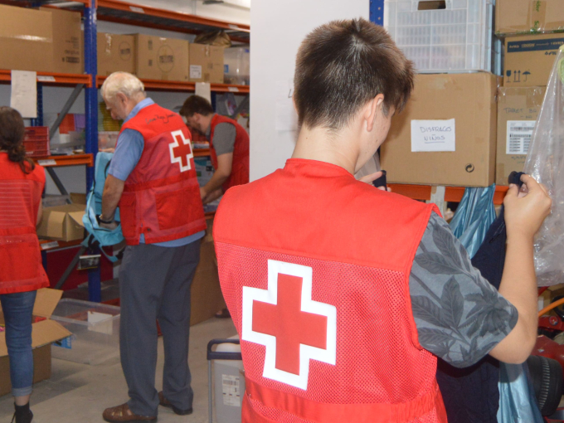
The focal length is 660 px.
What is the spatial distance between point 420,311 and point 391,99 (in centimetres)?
36

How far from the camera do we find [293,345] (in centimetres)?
111

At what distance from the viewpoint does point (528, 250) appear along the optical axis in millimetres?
1175

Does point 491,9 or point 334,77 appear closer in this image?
point 334,77

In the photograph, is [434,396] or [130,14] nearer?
[434,396]

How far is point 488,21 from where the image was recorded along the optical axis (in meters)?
2.08

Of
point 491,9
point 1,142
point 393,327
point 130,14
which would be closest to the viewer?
point 393,327

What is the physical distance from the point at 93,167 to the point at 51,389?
1.82 meters

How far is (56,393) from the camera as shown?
3.66 m

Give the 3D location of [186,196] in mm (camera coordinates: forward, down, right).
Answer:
(3277, -76, -478)

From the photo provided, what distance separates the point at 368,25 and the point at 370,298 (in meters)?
0.46

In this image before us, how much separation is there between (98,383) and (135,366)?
0.77 m

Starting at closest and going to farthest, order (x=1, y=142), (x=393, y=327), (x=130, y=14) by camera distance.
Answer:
1. (x=393, y=327)
2. (x=1, y=142)
3. (x=130, y=14)

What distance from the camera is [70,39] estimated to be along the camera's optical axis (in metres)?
4.62

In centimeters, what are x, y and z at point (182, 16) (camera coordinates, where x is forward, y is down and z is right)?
(574, -170, -87)

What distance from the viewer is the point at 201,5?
21.4 ft

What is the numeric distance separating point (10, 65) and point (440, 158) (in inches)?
125

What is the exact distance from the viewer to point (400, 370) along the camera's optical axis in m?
1.05

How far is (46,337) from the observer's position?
3.70m

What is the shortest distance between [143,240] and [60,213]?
5.05ft

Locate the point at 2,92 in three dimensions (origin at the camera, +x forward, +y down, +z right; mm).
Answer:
(5195, -950, -2236)

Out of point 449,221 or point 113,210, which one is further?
point 113,210

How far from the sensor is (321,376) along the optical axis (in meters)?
1.09
